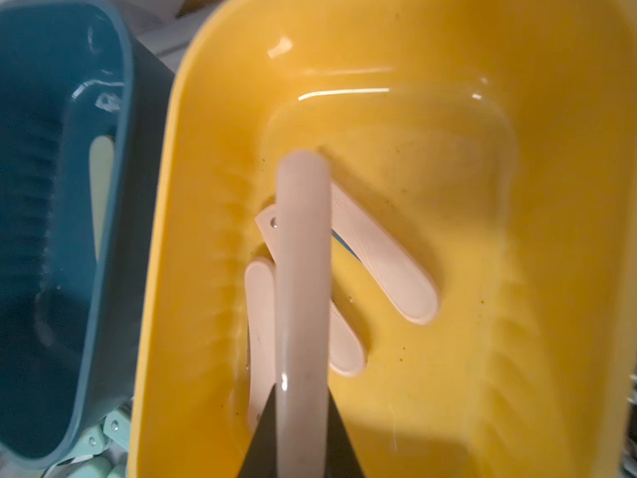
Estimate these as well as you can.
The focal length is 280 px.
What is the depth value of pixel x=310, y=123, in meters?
0.164

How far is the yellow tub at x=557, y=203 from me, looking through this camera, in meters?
0.108

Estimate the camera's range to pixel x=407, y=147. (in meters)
0.151

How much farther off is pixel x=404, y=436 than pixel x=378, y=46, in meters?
0.021

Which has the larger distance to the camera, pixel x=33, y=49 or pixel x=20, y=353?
pixel x=20, y=353

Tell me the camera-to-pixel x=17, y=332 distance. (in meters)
0.216

